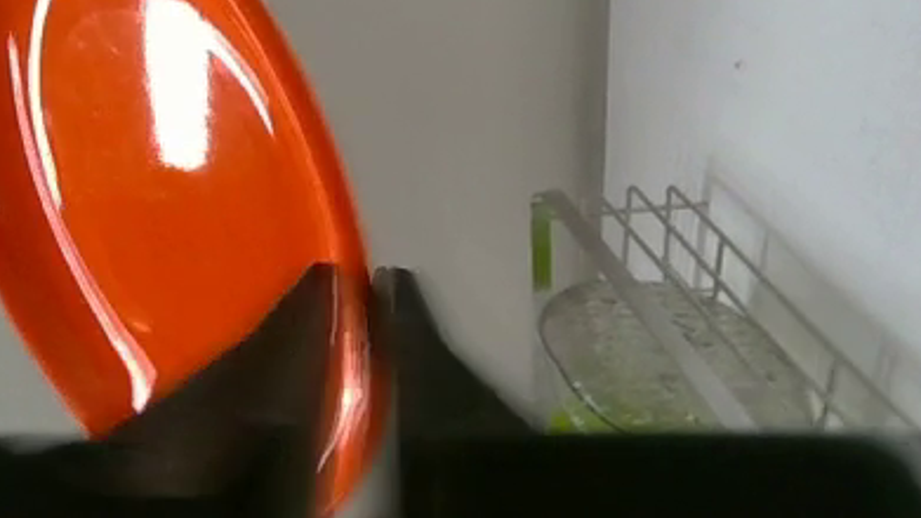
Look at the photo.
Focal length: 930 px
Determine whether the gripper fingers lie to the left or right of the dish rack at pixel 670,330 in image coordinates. left
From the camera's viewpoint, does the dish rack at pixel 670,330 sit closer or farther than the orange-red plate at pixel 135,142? farther
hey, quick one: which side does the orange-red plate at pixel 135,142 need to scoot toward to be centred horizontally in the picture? right
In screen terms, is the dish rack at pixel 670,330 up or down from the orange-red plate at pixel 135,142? down
